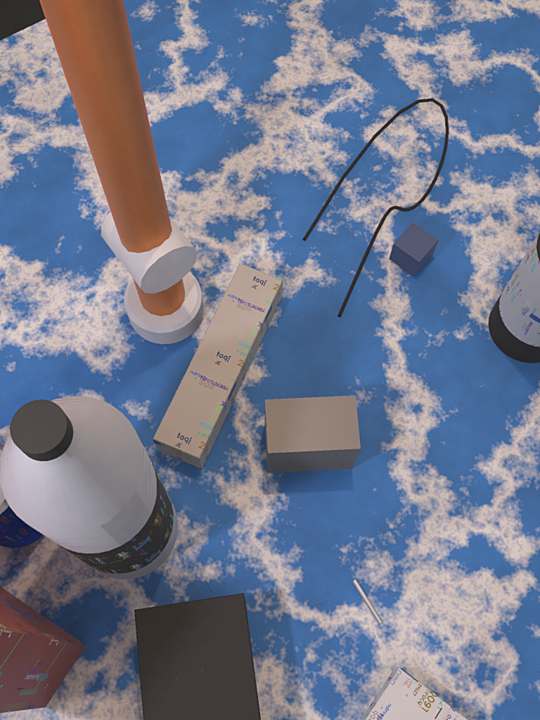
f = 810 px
### What depth would a depth sensor at the camera report for the box near [219, 366]? Answer in mm.
Close to 734 millimeters.

### What depth would a depth sensor at the camera report for the block near [311, 434]? Answer in mm.
Close to 679 millimeters.

### What depth would a depth sensor at the camera report for the surface at [316, 540]? Answer in mm.
Close to 715 millimeters.

### What depth would a depth sensor at the camera report for the bottle near [88, 485]? Answer in mm.
Close to 466 millimeters.

